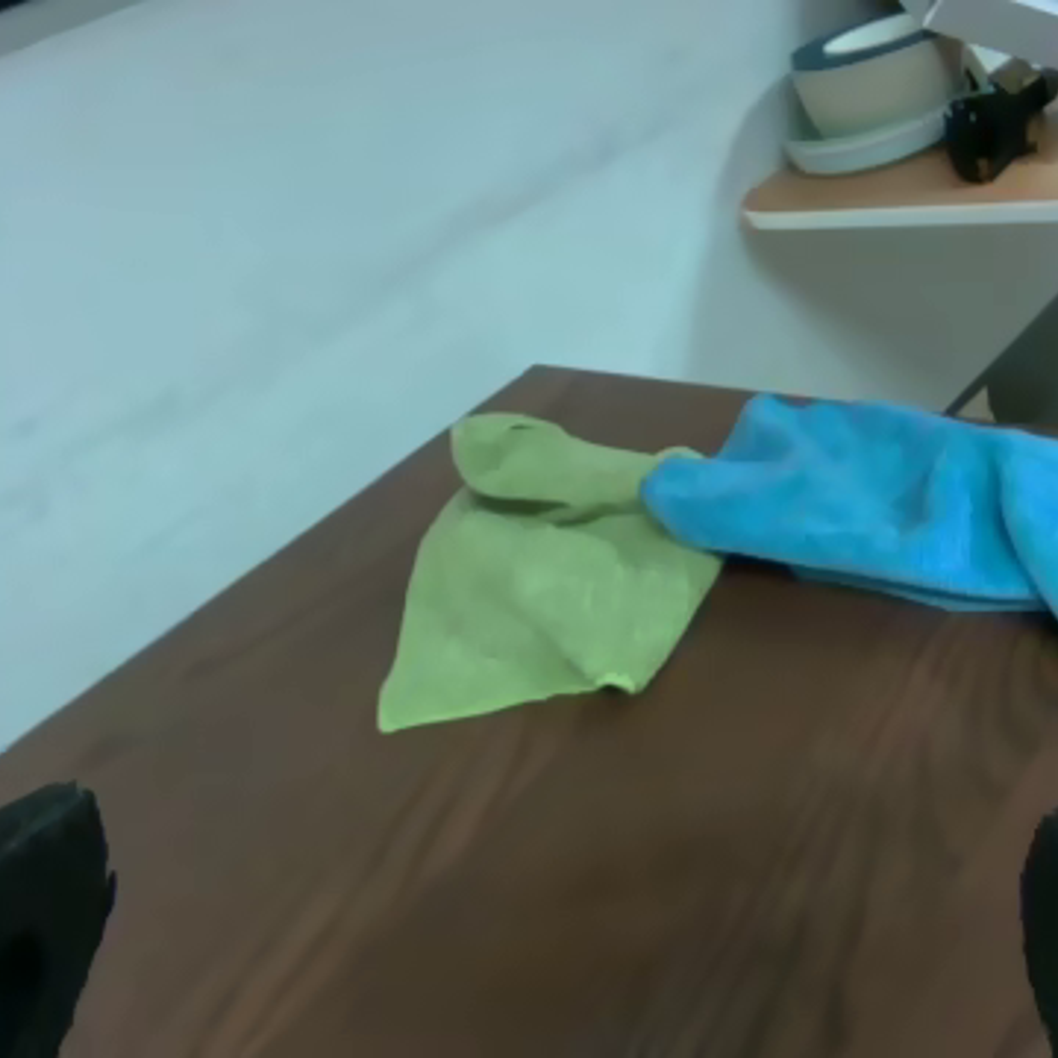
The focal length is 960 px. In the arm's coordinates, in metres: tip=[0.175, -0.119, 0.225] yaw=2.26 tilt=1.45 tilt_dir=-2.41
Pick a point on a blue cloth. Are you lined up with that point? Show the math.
Blue cloth: pixel (968, 515)
Where the gripper would land if lowered vertically: below the image
Offset right in the image ≈ 0.115 m
Offset up in the image ≈ 0.306 m
Image right, in the arm's axes = (cos(yaw), sin(yaw)) = (cos(2.26), sin(2.26)) = (-0.636, 0.772)
Image up, in the arm's axes = (-sin(yaw), cos(yaw)) = (-0.772, -0.636)
Move = offset right × image right + offset up × image up = 0.115 × (-0.636, 0.772) + 0.306 × (-0.772, -0.636) = (-0.309, -0.106) m
New position = tip + move = (0.175, -0.119) + (-0.309, -0.106) = (-0.134, -0.225) m
Length of the move = √((-0.309)² + (-0.106)²) = 0.327 m
Lined up (within 0.02 m)? 0.327 ≥ 0.02, so no
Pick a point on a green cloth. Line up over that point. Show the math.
Green cloth: pixel (527, 574)
Where the gripper would land if lowered vertically: below the image
Offset right in the image ≈ -0.105 m
Offset up in the image ≈ 0.381 m
Image right, in the arm's axes = (cos(yaw), sin(yaw)) = (cos(2.26), sin(2.26)) = (-0.636, 0.772)
Image up, in the arm's axes = (-sin(yaw), cos(yaw)) = (-0.772, -0.636)
Move = offset right × image right + offset up × image up = -0.105 × (-0.636, 0.772) + 0.381 × (-0.772, -0.636) = (-0.227, -0.323) m
New position = tip + move = (0.175, -0.119) + (-0.227, -0.323) = (-0.052, -0.442) m
Length of the move = √((-0.227)² + (-0.323)²) = 0.395 m
Lined up before moving (within 0.02 m)? 0.395 ≥ 0.02, so no
